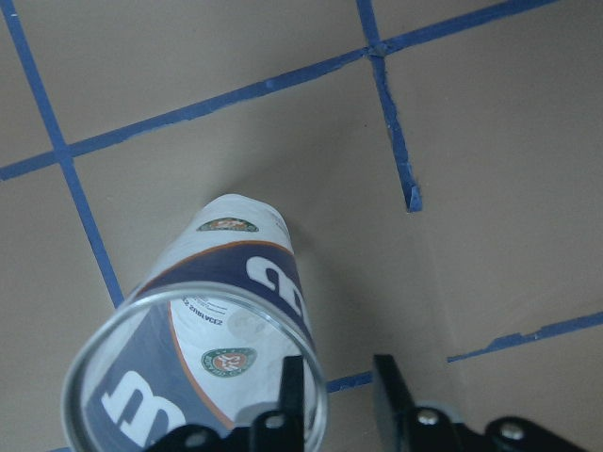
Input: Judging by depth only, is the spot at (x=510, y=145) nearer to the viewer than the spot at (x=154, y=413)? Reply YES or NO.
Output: NO.
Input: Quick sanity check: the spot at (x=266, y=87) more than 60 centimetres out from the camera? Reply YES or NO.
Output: NO.
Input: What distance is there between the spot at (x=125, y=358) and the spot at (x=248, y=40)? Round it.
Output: 23 centimetres.
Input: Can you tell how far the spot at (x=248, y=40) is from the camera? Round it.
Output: 31 centimetres.
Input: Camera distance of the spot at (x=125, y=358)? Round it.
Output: 19 centimetres.
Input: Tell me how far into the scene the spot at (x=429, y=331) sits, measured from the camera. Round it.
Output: 34 centimetres.
